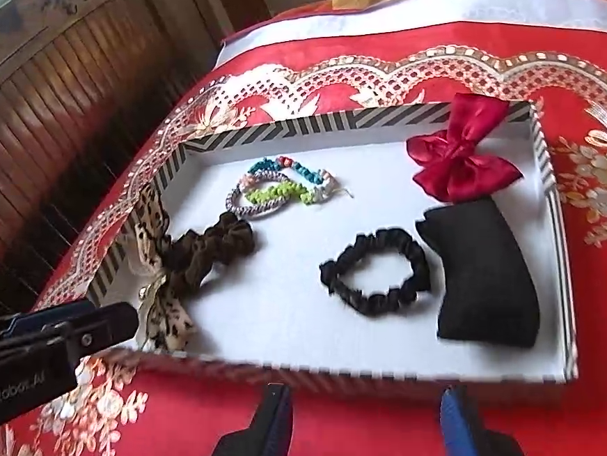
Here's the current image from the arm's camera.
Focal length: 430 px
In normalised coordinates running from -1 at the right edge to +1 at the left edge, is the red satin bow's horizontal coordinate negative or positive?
Negative
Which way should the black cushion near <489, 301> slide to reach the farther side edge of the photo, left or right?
Left
